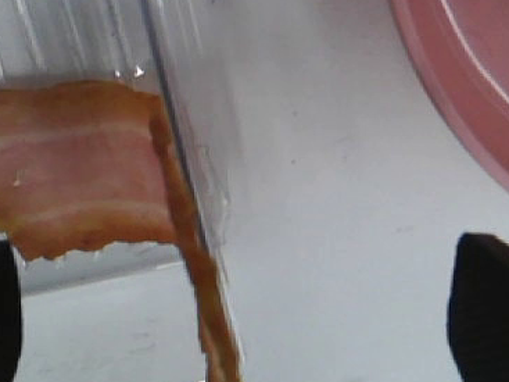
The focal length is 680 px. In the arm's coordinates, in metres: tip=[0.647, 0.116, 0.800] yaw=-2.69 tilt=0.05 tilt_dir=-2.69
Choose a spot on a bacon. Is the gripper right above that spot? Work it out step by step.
Bacon: at (71, 167)
Going straight down, the gripper lands at: (232, 285)
Error right in the image ≈ -0.038 m
Error up in the image ≈ -0.008 m (as if seen from straight overhead; perspective puts the point's pixel above the landing spot)
Image right, in the arm's axes = (cos(yaw), sin(yaw)) = (cos(-2.69), sin(-2.69)) = (-0.900, -0.436)
Image up, in the arm's axes = (-sin(yaw), cos(yaw)) = (0.436, -0.900)
Move = error right * image right + error up * image up = -0.038 * (-0.900, -0.436) + (-0.008) * (0.436, -0.900) = (0.031, 0.024) m
Target = tip + move = (0.647, 0.116) + (0.031, 0.024) = (0.678, 0.140) m
Distance to move = sqrt(0.031^2 + 0.024^2) = 0.039 m
Lined up (within 0.02 m)? 0.039 >= 0.02, so no
